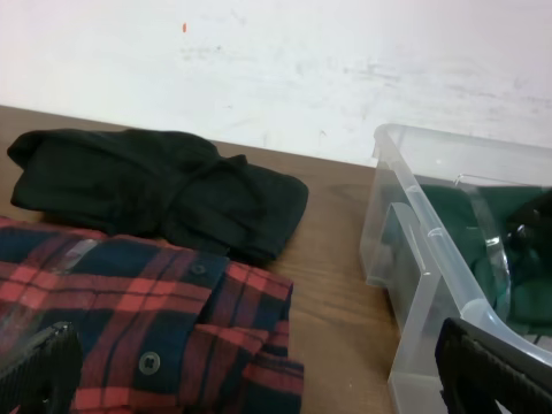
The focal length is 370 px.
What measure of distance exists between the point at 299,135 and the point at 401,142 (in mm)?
261

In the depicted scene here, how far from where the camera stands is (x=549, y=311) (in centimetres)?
26.6

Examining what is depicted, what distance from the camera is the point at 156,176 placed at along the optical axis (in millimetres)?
348

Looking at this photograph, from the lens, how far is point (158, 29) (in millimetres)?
537

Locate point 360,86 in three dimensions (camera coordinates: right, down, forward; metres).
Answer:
(0.122, -0.176, 0.554)

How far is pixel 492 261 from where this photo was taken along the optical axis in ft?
0.906

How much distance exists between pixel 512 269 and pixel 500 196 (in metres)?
0.060

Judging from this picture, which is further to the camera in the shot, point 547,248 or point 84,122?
point 84,122

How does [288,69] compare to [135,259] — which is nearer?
[135,259]

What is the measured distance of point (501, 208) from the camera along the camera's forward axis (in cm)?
29.4

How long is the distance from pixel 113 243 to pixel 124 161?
0.114 m

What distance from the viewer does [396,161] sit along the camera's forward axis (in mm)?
314

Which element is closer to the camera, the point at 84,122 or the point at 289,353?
the point at 289,353

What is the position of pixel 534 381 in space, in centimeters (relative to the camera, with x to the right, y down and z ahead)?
(4.4, 3.0, 6.6)

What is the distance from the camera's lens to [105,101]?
594 mm

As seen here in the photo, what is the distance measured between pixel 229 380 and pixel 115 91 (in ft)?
1.759

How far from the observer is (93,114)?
60.6 cm

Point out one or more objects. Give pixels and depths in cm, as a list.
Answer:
- black garment (156,189): 34.1 cm
- folded red plaid shirt (53,300): 21.2 cm
